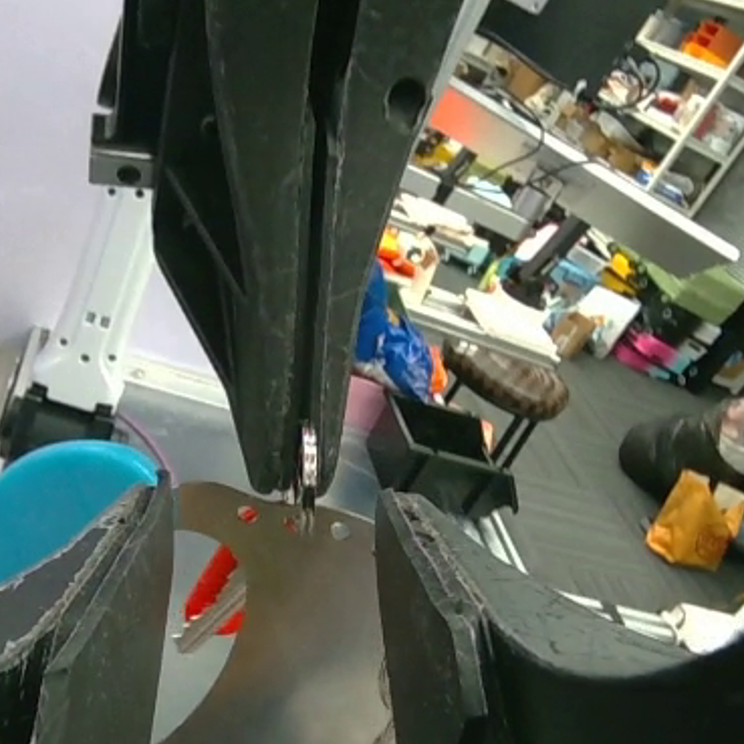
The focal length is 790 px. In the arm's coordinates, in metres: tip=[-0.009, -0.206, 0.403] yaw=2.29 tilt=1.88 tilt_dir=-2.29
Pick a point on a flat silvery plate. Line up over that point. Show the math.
Flat silvery plate: pixel (285, 615)
Where the gripper would land: (258, 541)
Error right in the picture ≈ 0.010 m
Error up in the picture ≈ -0.009 m
Picture right, in the arm's axes = (cos(yaw), sin(yaw)) = (cos(2.29), sin(2.29)) = (-0.659, 0.752)
Picture up, in the arm's axes = (-sin(yaw), cos(yaw)) = (-0.752, -0.659)
Move = error right × picture right + error up × picture up = 0.010 × (-0.659, 0.752) + (-0.009) × (-0.752, -0.659) = (0.000, 0.013) m
New position = tip + move = (-0.009, -0.206) + (0.000, 0.013) = (-0.009, -0.193) m
Distance to move = √(0.000² + 0.013²) = 0.013 m
Already lined up (within 0.02 m)? 0.013 < 0.02, so yes
